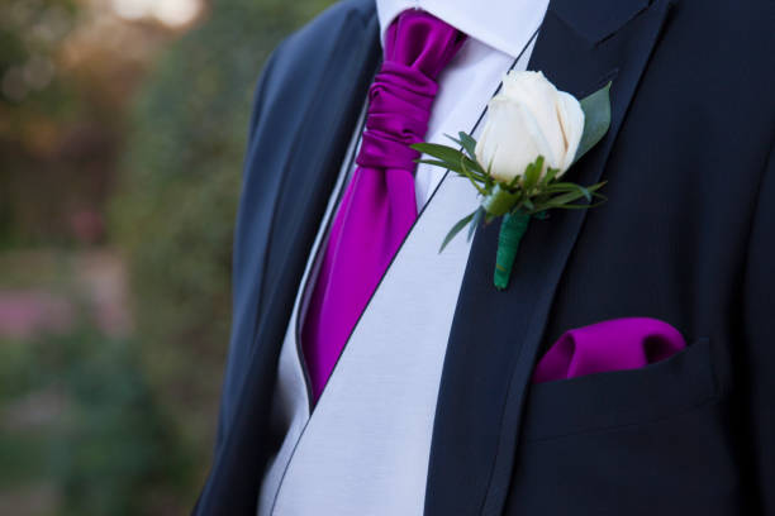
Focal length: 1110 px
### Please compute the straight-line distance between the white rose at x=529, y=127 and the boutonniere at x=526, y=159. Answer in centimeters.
1.6 centimeters

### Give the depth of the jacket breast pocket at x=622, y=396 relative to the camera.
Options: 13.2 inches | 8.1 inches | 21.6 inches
21.6 inches

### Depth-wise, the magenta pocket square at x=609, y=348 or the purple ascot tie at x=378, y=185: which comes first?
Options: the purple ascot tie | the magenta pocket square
the magenta pocket square

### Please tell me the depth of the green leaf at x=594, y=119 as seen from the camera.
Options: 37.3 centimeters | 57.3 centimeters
57.3 centimeters

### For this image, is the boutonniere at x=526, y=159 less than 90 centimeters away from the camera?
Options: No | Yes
Yes

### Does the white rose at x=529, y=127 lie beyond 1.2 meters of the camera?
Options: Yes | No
No

